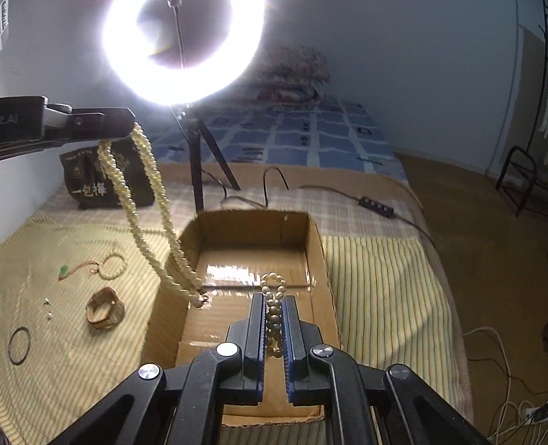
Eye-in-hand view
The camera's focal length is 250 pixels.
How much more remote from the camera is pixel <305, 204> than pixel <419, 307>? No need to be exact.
About 19 centimeters
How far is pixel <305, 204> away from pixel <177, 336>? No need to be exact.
About 32 centimeters
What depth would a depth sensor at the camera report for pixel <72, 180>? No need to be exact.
About 44 centimeters
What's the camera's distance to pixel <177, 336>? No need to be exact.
About 25 centimeters
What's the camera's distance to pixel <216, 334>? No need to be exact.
About 26 centimeters
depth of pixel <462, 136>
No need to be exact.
About 135 centimeters
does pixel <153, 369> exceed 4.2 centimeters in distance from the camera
Yep
